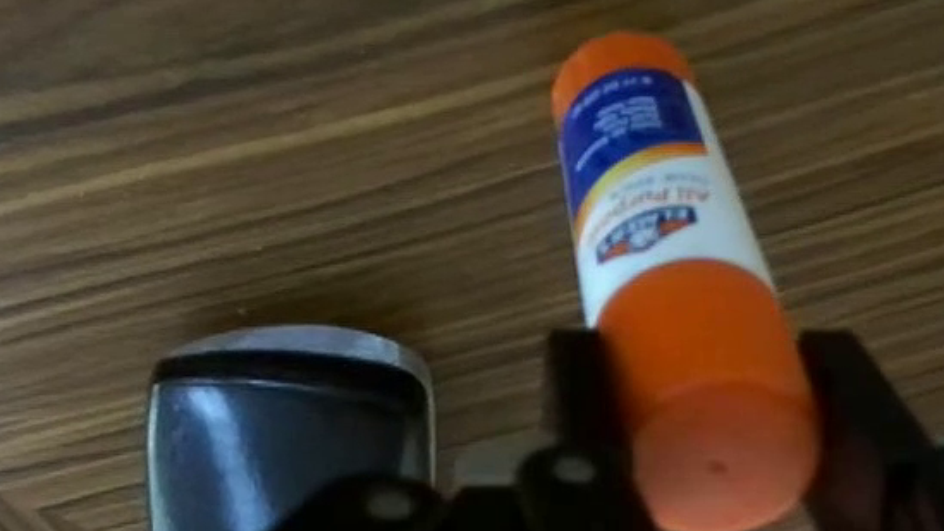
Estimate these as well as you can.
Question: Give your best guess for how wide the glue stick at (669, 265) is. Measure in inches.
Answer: My estimate is 1.0 inches.

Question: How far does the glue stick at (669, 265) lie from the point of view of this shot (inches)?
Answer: 6.6 inches from the camera.

